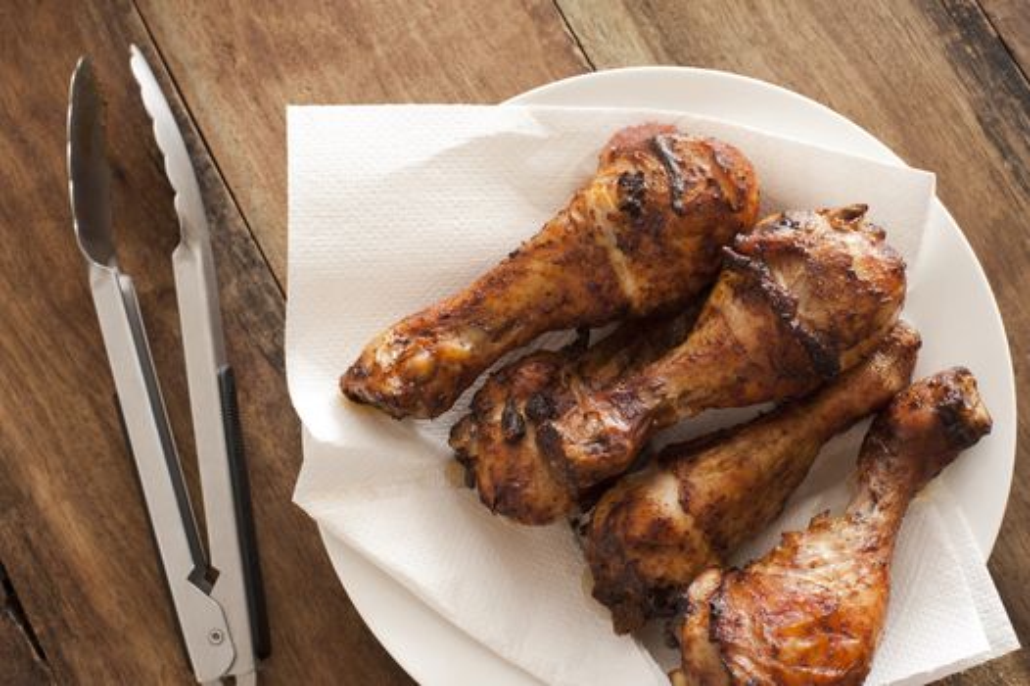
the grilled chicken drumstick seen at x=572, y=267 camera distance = 58.3 cm.
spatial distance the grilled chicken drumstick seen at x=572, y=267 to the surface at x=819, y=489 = 10.7 cm.
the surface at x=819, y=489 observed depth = 61.0 cm.
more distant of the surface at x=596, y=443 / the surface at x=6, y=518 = The surface at x=6, y=518.
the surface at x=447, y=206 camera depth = 60.8 cm.
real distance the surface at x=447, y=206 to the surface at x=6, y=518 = 18.7 cm.
